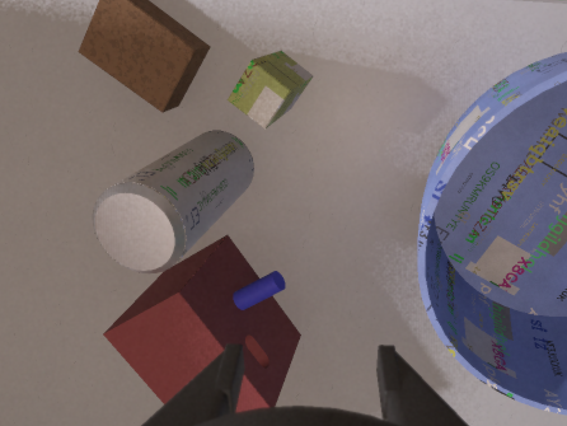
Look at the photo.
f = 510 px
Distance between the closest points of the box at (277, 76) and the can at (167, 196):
4.1 centimetres
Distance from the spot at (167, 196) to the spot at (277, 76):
9.4 centimetres
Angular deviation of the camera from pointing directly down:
26°
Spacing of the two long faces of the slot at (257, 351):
1.4 centimetres
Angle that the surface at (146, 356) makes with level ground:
0°
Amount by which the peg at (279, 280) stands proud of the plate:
3.8 centimetres
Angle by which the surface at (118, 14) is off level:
0°
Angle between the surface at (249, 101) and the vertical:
90°
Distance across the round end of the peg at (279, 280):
1.6 centimetres
